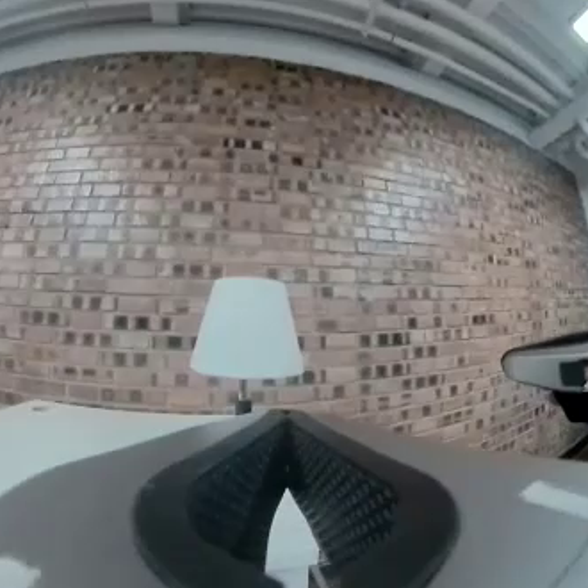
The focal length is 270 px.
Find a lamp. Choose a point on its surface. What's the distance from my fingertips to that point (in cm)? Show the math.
Where the fingertips would meet: pixel (299, 403), depth: about 11.0 cm
Lamp: pixel (245, 337), depth: about 43.6 cm
Forward = object depth - fingertip depth = 43.6 - 11.0 = 32.6 cm
Right of the fingertips: about -6.8 cm
Down from the fingertips: about 4.3 cm
Straight-line distance = sqrt(forward^2 + right^2 + down^2) = sqrt(32.6^2 + (-6.8)^2 + 4.3^2) = 33.6 cm
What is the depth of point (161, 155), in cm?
95.9
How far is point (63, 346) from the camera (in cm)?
75.8
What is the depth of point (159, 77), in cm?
103.5
